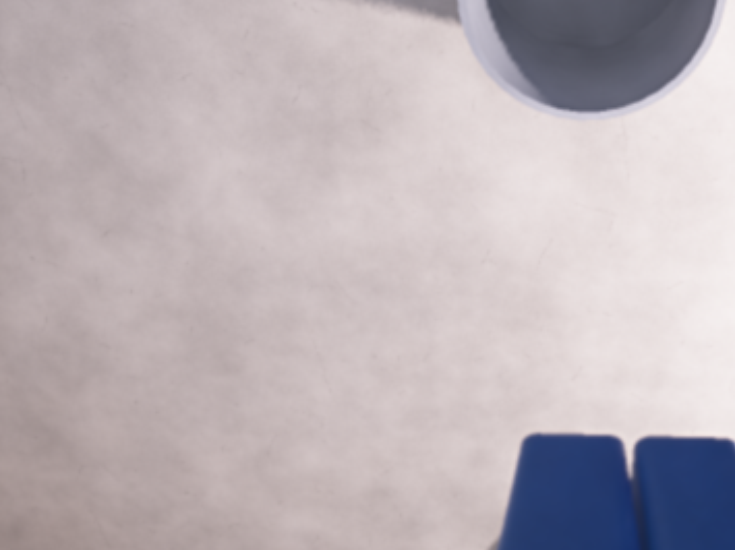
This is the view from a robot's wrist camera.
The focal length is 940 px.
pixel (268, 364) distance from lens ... 50.9 centimeters.
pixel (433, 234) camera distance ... 44.9 centimeters.
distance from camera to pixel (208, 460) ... 55.4 centimeters.
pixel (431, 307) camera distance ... 47.1 centimeters.
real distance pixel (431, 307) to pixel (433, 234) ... 4.2 centimeters.
